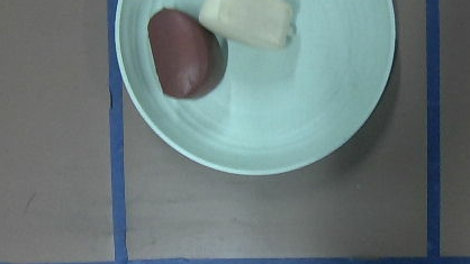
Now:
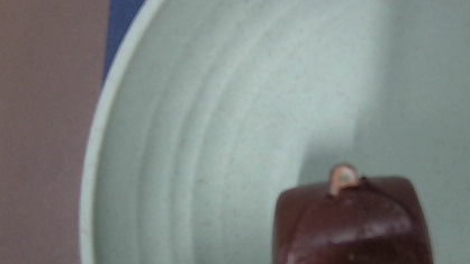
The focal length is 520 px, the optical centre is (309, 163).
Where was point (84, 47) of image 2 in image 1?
out of view
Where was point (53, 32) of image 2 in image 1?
out of view
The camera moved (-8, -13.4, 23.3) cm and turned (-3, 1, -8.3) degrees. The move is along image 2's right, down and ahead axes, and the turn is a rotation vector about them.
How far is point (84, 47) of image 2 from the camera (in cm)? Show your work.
Same point in image 1: out of view, so can't triangulate
Estimated depth ~ 15.2 cm
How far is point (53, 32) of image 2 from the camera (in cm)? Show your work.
Same point in image 1: out of view, so can't triangulate
Estimated depth ~ 15.1 cm
